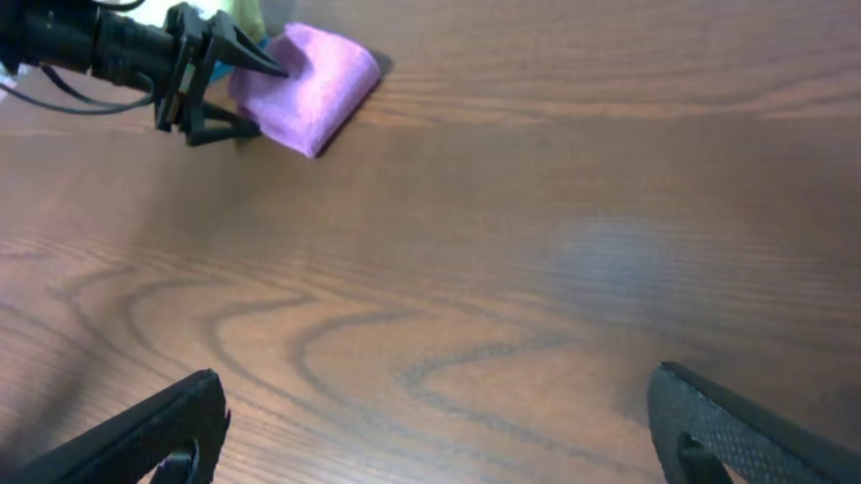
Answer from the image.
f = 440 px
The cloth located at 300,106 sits 0.39 m from the gripper's fingertips.
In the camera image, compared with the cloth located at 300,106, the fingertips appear lower.
